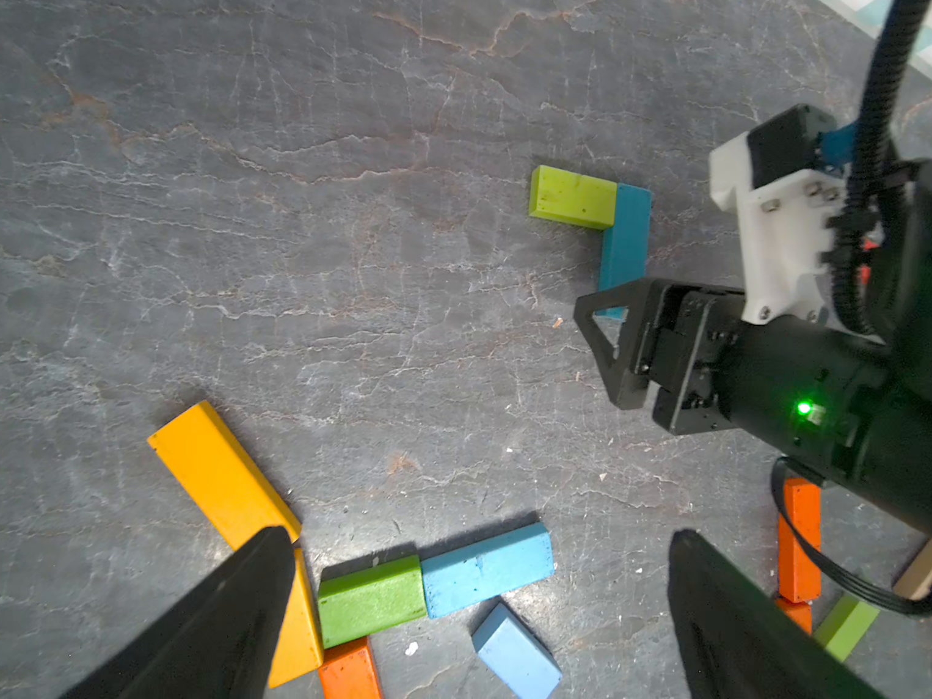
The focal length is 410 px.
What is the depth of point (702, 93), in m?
0.330
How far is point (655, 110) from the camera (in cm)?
31.7
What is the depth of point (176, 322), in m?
0.230
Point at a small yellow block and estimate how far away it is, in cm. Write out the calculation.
Location: (575, 198)
Edges: (568, 222), (578, 174)
Size in pixels = √((578 - 568)² + (222 - 174)²) = 49 px
Actual size ≈ 3.3 cm
Depth = focal length × actual size / size in pixels = 410 × 3.3 / 49 = 27.6 cm
